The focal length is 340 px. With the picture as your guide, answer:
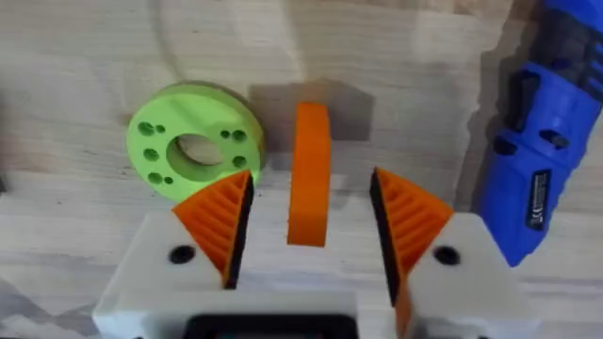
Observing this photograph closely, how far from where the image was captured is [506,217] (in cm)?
22.8

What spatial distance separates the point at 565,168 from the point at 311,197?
0.15 meters

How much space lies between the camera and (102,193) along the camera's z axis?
0.27 metres

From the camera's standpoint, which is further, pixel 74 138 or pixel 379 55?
pixel 74 138

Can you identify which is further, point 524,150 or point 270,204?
point 270,204

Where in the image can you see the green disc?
(196, 140)

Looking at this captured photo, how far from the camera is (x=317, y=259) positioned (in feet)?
1.02

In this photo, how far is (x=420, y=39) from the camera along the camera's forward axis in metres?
0.20

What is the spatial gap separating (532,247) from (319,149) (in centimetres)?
17.3

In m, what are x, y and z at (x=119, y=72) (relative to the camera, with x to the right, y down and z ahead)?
(-0.117, -0.057, 0.215)

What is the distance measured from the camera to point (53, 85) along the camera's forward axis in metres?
0.22

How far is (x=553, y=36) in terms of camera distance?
173 millimetres

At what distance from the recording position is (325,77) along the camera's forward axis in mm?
216

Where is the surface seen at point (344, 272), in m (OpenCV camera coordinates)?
(0.036, 0.102, 0.322)

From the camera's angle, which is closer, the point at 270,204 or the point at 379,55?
the point at 379,55

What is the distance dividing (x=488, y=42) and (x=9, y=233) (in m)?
0.40

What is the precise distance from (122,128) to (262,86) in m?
0.10

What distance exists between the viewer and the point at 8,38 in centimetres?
20.4
